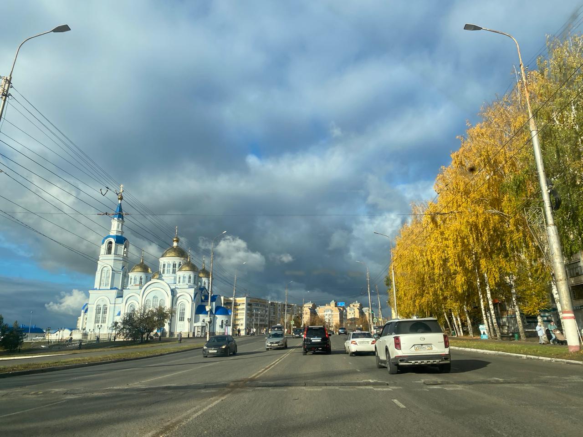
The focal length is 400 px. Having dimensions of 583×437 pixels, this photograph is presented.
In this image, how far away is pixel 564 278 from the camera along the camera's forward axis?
16.5 metres

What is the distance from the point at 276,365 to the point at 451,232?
652 inches

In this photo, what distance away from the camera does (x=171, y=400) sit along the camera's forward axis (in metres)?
9.13

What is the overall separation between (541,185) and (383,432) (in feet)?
52.2

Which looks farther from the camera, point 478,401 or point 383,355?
point 383,355

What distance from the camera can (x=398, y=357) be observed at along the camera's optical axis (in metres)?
12.7

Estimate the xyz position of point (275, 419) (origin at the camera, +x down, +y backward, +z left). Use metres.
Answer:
(3.52, -6.98, 0.28)

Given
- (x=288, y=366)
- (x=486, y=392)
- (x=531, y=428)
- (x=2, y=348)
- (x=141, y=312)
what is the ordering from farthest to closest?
(x=141, y=312) > (x=2, y=348) > (x=288, y=366) > (x=486, y=392) > (x=531, y=428)

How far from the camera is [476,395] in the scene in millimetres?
8859

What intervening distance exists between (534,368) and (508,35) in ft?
50.0

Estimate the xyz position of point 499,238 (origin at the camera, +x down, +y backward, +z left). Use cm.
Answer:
(137, -2758, -1436)

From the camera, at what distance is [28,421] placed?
7.33 metres

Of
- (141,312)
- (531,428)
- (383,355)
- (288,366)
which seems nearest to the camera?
(531,428)

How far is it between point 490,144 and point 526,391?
23814 mm

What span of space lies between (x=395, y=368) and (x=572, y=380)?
15.8 ft

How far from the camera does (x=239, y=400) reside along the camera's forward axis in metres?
9.03

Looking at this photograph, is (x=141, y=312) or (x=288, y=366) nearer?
(x=288, y=366)

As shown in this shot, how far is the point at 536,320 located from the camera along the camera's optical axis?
42125 millimetres

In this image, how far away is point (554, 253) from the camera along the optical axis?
16891 mm

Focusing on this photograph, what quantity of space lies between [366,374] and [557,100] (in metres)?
16.8

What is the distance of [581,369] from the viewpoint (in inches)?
518

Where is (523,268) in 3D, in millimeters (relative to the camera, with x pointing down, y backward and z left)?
(3529, -28250, -16386)

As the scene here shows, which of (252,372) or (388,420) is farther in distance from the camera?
(252,372)
